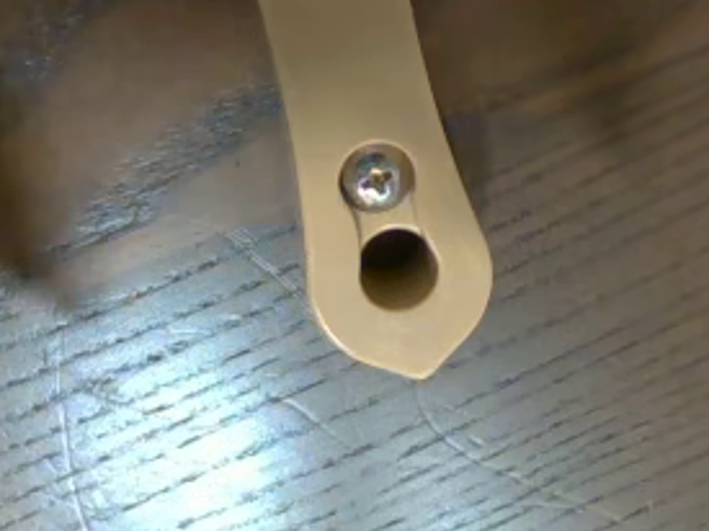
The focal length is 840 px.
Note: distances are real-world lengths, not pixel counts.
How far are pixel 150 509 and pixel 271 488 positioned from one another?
0.02 meters

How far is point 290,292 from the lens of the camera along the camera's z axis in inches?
4.96

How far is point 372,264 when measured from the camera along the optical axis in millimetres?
113

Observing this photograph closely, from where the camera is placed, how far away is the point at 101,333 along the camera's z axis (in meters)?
0.13

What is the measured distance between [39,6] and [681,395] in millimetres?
115

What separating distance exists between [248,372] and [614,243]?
0.197ft

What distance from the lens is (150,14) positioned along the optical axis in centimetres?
11.0

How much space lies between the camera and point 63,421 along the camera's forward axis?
0.13 m

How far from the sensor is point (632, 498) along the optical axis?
0.15 metres

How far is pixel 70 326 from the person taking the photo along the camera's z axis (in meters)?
0.12

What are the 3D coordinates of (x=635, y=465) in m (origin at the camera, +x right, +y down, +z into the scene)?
(0.050, 0.035, 0.144)

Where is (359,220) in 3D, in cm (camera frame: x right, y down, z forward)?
(0.1, -0.6, 10.8)

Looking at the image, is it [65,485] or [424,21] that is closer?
[424,21]

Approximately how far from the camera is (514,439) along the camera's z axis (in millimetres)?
140

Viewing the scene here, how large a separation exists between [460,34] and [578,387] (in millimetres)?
61

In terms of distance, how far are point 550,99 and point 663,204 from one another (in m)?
0.03

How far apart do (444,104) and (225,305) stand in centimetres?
4.4

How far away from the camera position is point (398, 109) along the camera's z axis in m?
0.10

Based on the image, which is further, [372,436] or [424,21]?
[372,436]

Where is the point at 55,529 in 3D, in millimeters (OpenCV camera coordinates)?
(-49, 44, 138)

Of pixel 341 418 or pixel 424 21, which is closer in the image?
pixel 424 21
